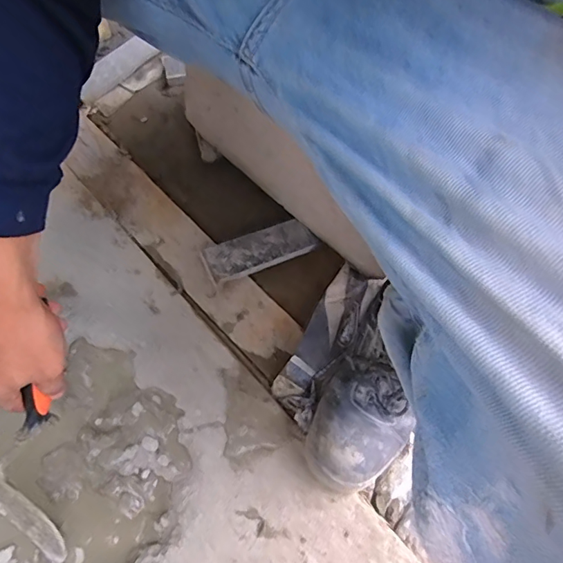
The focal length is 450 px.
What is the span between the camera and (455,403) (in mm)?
205

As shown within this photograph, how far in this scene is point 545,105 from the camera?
21.2 cm

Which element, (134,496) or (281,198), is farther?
(281,198)

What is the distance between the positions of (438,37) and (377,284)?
1.311 ft

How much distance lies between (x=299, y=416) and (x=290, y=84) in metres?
0.414

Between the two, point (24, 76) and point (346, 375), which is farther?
point (346, 375)

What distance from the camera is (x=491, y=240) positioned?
183 mm

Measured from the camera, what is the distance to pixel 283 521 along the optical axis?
20.81 inches

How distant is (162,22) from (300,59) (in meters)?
0.128

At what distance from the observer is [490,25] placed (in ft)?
0.760

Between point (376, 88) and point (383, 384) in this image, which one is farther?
point (383, 384)

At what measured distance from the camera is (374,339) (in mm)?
517

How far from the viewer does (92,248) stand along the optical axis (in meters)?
0.633

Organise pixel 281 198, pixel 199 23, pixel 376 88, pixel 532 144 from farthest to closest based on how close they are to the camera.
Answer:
pixel 281 198
pixel 199 23
pixel 376 88
pixel 532 144

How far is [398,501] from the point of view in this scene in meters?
0.552

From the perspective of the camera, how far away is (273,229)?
0.652m

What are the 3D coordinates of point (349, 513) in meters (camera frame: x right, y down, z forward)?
(0.076, 0.261, 0.533)

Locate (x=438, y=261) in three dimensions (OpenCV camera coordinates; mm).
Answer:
(65, -9, 191)

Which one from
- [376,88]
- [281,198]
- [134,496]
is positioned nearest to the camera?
[376,88]

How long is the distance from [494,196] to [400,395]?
1.211ft

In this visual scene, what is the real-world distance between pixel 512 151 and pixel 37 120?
0.275 meters

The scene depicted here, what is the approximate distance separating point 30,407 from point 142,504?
0.602 feet

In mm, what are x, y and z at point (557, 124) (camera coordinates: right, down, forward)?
(125, -71, 206)
